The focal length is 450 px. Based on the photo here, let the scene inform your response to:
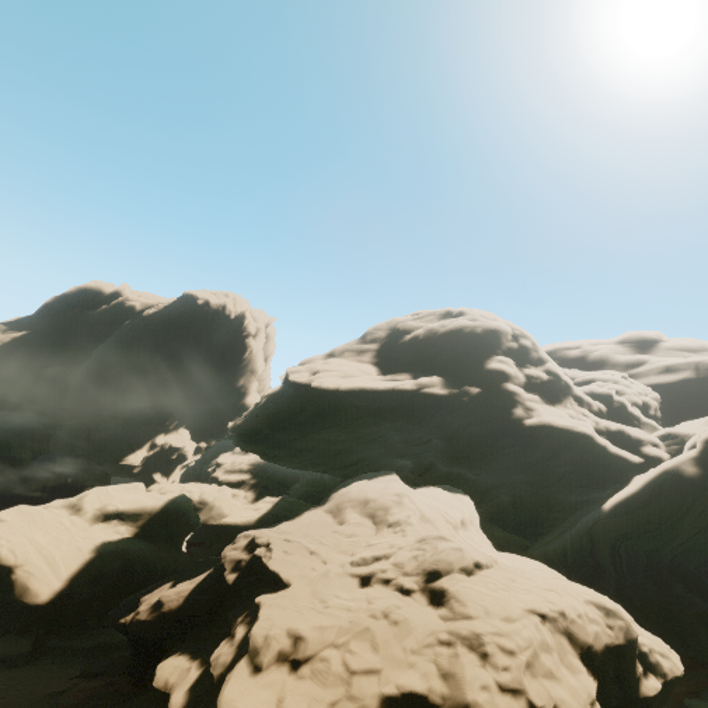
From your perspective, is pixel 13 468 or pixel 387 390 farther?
pixel 13 468

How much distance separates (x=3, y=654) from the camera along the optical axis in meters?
21.0

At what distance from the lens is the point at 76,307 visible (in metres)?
72.7

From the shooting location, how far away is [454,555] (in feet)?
53.1

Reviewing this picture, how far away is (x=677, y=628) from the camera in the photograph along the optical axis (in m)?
25.6

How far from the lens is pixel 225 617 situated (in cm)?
1600

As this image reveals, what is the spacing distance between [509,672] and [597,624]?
546 centimetres

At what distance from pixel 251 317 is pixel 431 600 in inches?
2303

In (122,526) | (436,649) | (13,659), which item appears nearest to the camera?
(436,649)

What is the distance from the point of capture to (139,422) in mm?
54091

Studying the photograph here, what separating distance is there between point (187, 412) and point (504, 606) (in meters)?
54.7

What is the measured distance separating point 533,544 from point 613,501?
881 centimetres

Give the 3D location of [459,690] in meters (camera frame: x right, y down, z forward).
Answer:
(2.79, 8.96, 11.19)

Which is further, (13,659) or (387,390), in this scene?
(387,390)

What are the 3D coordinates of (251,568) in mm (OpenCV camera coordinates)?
(-4144, 8738, 17536)

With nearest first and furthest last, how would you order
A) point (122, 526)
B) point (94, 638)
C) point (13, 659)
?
point (13, 659) → point (94, 638) → point (122, 526)

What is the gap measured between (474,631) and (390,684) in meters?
3.05

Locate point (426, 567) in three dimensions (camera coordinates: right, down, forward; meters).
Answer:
(2.68, 7.87, 15.84)

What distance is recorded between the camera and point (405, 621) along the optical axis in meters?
13.4

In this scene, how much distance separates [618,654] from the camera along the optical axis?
14.9 m

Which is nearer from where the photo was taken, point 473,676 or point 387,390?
point 473,676

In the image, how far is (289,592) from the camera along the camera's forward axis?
15.0 metres

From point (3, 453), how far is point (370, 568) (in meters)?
48.6
